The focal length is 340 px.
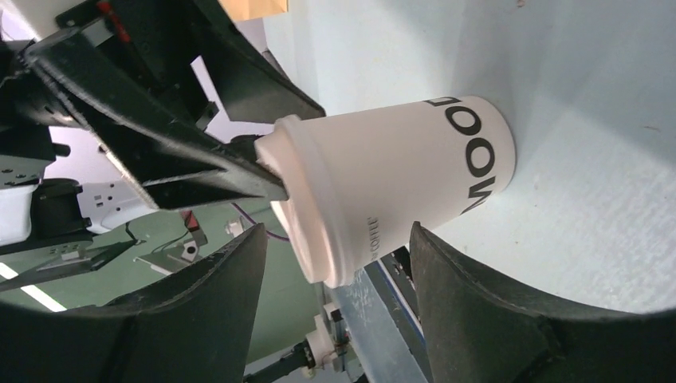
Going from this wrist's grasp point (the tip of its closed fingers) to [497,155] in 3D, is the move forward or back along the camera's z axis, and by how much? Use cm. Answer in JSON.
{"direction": "forward", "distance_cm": 2.6}

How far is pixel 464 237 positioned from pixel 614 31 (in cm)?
15.8

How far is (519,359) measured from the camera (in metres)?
0.060

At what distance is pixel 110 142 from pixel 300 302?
179.1cm

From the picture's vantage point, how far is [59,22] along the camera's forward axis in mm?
158

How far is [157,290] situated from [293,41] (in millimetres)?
492

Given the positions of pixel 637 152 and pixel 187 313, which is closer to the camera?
pixel 187 313

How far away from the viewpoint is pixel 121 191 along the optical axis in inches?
18.43

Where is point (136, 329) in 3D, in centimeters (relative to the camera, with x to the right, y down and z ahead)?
(-3.2, 2.1, 5.3)

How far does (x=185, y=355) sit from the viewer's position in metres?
0.070

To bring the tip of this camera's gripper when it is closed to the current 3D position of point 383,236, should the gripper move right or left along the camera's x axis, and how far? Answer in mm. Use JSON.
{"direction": "right", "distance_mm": 21}

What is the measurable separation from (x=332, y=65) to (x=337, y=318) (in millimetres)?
663

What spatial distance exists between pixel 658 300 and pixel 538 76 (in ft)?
0.341

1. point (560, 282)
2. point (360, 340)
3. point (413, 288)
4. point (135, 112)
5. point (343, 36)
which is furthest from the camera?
point (360, 340)

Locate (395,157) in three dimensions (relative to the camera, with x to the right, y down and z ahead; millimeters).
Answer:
(25, -15, 154)

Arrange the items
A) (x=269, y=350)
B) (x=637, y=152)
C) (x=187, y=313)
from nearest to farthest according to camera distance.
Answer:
(x=187, y=313), (x=637, y=152), (x=269, y=350)

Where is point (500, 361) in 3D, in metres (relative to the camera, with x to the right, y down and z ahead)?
(0.031, 0.033, 0.066)

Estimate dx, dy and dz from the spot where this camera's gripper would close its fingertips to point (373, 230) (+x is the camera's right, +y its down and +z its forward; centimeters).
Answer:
(1.6, 0.0, 0.2)

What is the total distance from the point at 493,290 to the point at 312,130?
0.333ft

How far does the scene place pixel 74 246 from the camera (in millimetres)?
457

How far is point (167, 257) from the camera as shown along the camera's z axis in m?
0.960

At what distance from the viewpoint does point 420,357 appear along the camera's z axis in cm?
40.6

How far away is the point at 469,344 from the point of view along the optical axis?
0.081 m

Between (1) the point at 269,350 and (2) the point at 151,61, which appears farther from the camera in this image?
(1) the point at 269,350

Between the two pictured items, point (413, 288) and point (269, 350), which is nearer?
point (413, 288)

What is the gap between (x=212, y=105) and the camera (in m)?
0.251

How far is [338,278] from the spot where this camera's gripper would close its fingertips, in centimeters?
2.2
